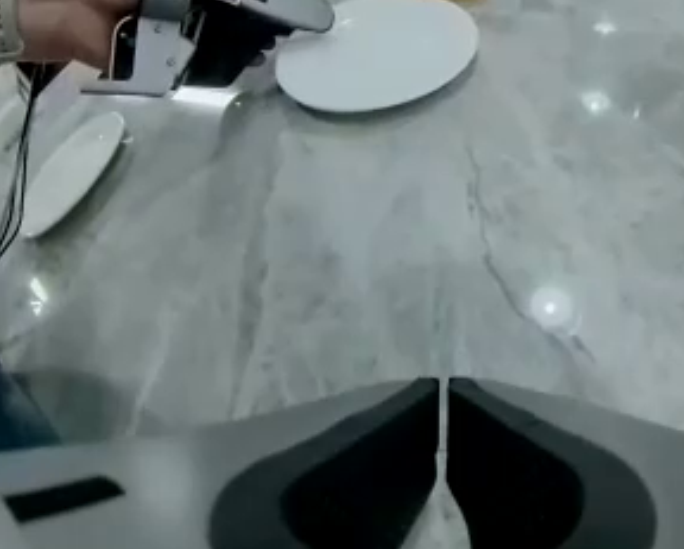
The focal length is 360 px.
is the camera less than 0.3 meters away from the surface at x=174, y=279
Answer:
yep
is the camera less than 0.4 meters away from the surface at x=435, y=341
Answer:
yep
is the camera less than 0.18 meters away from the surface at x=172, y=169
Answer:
nope
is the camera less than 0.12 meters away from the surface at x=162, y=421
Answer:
nope
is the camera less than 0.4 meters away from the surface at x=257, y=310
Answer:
yep
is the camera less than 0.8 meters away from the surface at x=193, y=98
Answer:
yep
